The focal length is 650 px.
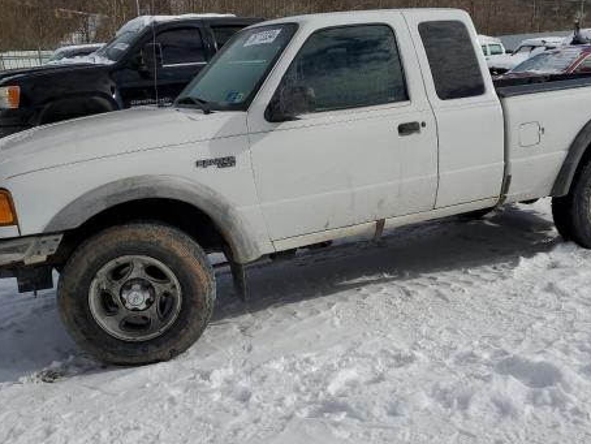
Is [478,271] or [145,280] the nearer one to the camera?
[145,280]

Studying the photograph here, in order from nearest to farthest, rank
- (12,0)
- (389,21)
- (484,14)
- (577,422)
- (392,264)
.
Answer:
(577,422) < (389,21) < (392,264) < (12,0) < (484,14)

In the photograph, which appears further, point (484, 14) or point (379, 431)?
point (484, 14)

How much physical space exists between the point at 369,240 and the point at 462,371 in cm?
275

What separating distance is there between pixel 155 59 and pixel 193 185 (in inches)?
191

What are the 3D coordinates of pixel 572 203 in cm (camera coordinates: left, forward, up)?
(-223, 512, 15)

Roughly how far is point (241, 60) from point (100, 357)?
2.14 meters

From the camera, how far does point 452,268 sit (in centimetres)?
513

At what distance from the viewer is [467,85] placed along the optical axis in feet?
14.9

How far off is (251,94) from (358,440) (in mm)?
2158

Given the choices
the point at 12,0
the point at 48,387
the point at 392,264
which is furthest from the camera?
the point at 12,0

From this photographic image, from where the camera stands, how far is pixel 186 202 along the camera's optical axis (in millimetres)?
3802

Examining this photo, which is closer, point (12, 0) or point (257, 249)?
point (257, 249)

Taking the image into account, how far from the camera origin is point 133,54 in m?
8.57

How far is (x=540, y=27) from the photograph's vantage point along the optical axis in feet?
235

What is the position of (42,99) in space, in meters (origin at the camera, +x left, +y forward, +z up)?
(3.15, 8.25, 1.52)

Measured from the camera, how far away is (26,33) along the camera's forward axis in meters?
49.4

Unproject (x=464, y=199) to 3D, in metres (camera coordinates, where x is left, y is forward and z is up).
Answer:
(-1.22, 4.62, 0.16)

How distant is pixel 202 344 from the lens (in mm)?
4102

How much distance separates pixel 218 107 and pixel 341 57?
2.82 ft

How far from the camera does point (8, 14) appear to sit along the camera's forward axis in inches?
2007

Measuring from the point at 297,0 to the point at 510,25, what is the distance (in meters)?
44.3

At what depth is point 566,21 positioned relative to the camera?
72.8 metres
